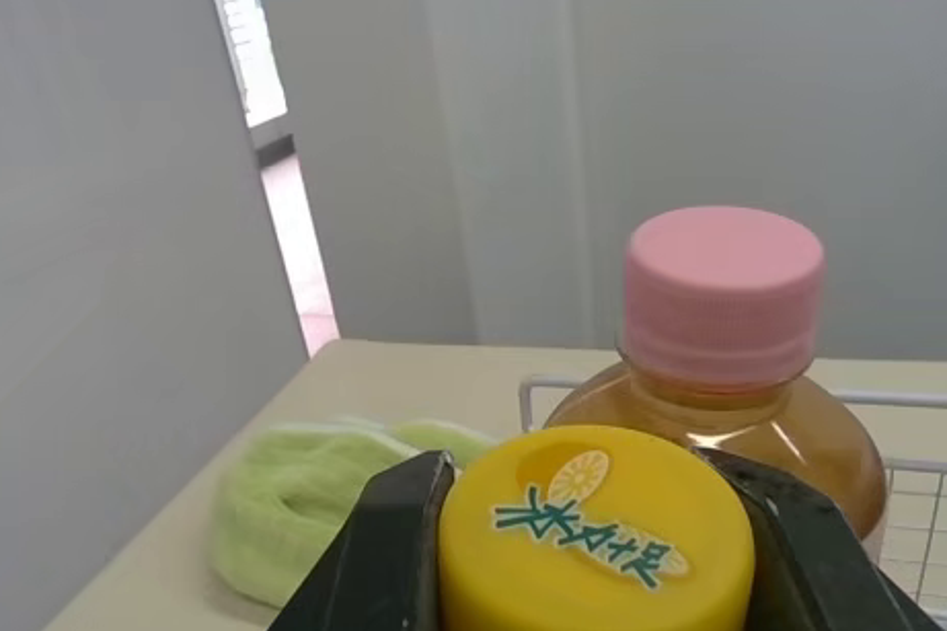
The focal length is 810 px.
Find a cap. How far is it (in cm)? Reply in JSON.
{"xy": [596, 549], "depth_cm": 7.3}
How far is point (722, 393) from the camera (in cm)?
9.8
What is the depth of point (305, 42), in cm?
79.3
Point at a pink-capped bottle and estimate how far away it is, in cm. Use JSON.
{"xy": [720, 282], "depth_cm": 9.2}
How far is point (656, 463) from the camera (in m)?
0.083
